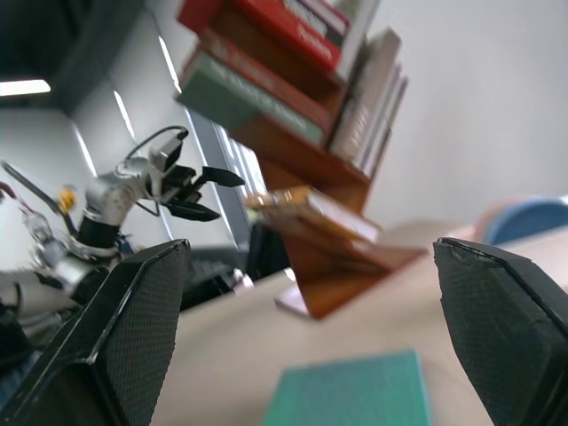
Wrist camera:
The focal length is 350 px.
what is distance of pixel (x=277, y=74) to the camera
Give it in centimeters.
53.7cm
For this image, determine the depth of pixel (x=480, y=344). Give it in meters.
0.077m
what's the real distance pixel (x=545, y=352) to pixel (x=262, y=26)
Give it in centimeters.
51.2cm
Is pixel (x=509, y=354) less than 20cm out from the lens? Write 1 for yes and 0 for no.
1
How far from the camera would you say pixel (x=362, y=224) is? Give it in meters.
0.573m
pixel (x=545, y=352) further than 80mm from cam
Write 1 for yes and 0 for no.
0
